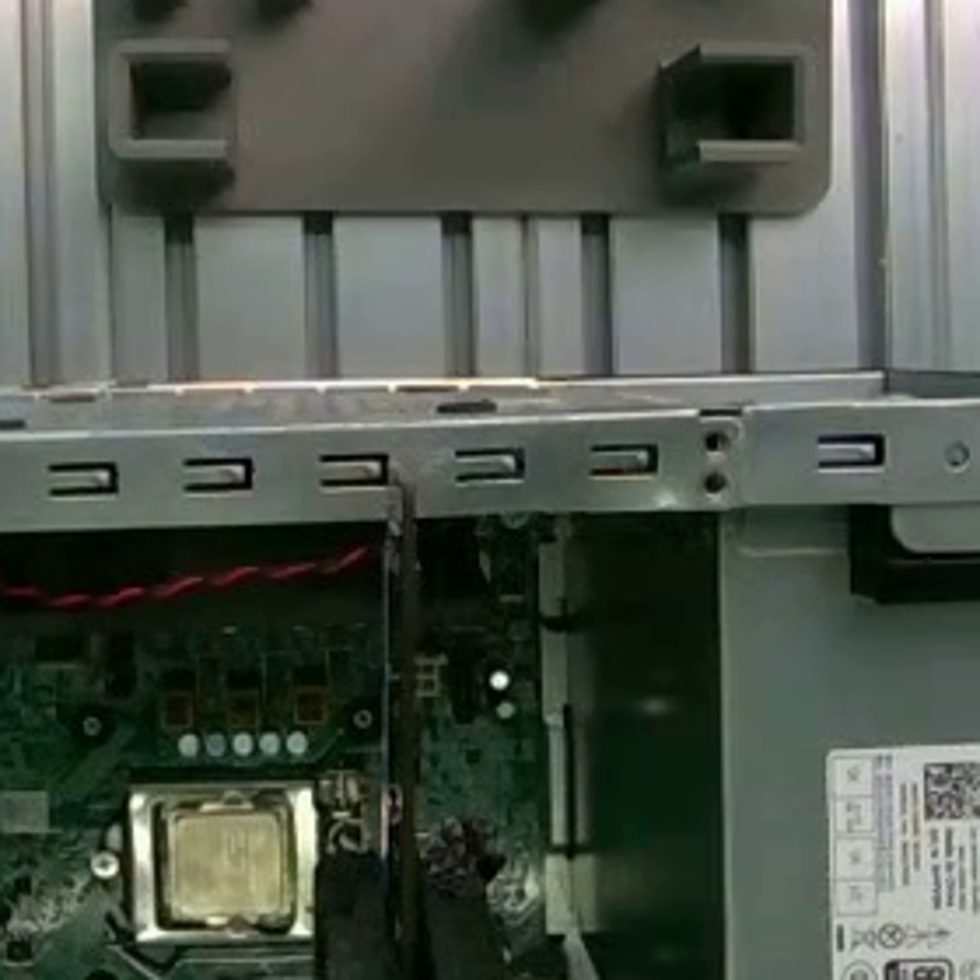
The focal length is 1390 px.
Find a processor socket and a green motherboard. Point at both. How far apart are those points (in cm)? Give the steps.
Processor socket: at (218, 852), depth: about 37.8 cm
Green motherboard: at (1, 782), depth: about 38.3 cm
Offset in the image plane: about 6.3 cm
Depth offset = 38.3 - 37.8 = 0.5 cm
Straight-line distance = sqrt(offset in the image plane^2 + depth offset^2) = sqrt(6.3^2 + 0.5^2) = 6.3 cm
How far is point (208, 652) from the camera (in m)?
0.381
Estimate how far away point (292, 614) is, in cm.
38.1
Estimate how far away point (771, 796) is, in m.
0.242
